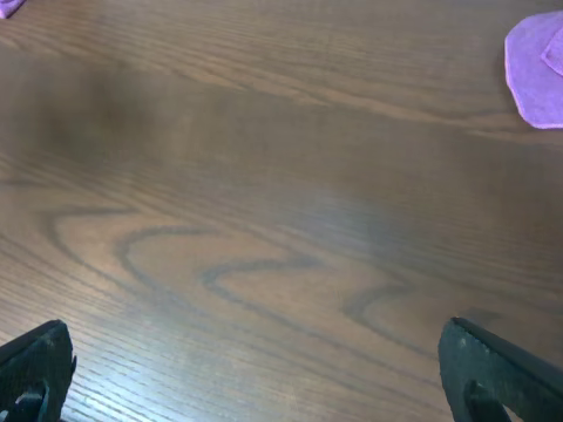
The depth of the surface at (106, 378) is 32.8 centimeters.
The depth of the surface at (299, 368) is 32.7 centimeters.
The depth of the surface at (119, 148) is 42.3 centimeters.
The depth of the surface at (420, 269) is 35.7 centimeters.
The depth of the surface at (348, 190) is 39.1 centimeters.
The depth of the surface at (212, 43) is 47.9 centimeters.
